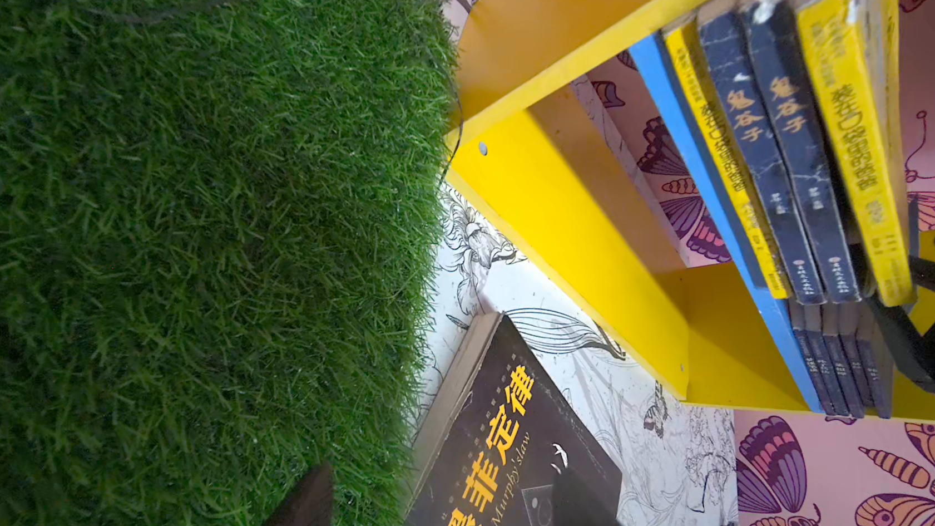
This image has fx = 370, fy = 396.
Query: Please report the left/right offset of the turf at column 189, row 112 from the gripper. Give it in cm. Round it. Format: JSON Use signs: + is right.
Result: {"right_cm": -9}
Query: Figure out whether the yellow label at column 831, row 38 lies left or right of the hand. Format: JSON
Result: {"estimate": "right"}
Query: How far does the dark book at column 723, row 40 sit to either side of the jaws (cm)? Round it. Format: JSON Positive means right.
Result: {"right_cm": 11}
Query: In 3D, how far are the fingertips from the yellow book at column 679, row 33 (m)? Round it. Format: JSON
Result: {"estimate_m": 0.18}
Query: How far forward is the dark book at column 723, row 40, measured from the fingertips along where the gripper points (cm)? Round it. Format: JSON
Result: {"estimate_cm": 10}
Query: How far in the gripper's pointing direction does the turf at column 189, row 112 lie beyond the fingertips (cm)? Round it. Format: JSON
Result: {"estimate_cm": 9}
